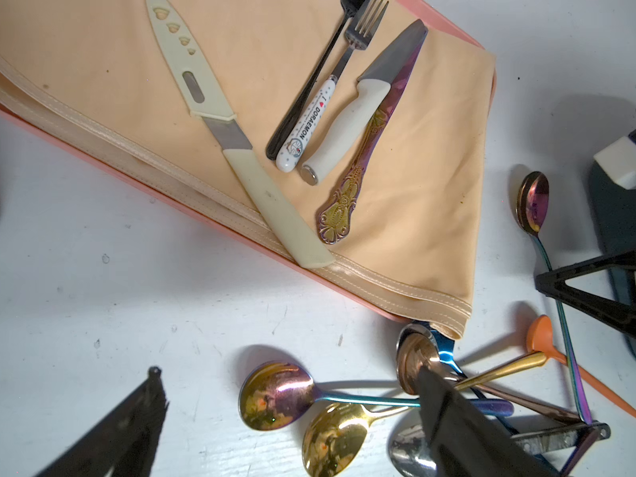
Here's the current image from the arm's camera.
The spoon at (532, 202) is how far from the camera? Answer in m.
Roughly 0.276 m
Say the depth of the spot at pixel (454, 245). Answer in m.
Roughly 0.218 m
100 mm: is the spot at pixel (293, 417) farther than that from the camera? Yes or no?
Yes
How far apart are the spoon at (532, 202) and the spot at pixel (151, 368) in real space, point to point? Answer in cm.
Roughly 34.6 cm
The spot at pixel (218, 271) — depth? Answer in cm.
Roughly 18.1 cm
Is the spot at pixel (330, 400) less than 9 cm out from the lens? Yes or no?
No
